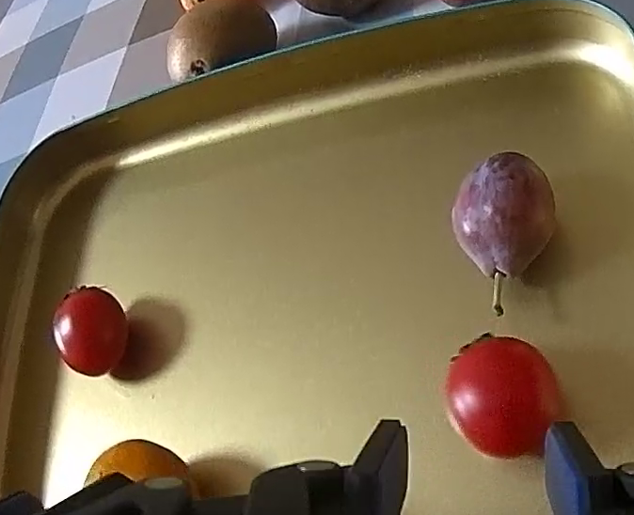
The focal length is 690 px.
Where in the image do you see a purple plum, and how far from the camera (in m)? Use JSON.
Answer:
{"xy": [504, 211], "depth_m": 0.216}

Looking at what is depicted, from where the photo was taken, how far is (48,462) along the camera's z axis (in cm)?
29.0

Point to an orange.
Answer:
(135, 463)

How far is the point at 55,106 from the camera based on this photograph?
43.3cm

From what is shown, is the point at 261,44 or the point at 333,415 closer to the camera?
the point at 333,415

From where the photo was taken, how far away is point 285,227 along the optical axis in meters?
0.29

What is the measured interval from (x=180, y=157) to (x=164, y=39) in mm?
114

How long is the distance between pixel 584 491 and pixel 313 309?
6.96 inches

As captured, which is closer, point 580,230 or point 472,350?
point 472,350

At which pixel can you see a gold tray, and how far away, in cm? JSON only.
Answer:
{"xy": [291, 139], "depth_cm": 31.2}

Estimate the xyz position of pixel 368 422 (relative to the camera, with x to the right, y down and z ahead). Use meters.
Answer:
(0.016, 0.056, 0.235)

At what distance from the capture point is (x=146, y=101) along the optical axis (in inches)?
12.72

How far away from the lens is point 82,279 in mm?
332

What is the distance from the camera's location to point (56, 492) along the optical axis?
0.920 ft

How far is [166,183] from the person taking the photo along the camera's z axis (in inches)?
13.20

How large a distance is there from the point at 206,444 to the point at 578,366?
0.14m

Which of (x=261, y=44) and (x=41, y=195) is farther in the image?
(x=41, y=195)

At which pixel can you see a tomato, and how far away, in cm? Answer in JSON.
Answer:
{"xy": [502, 395], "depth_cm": 18.8}

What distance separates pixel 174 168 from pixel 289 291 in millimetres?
104

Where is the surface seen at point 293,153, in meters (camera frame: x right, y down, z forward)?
(-0.011, -0.045, 0.308)

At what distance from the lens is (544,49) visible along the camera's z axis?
270mm
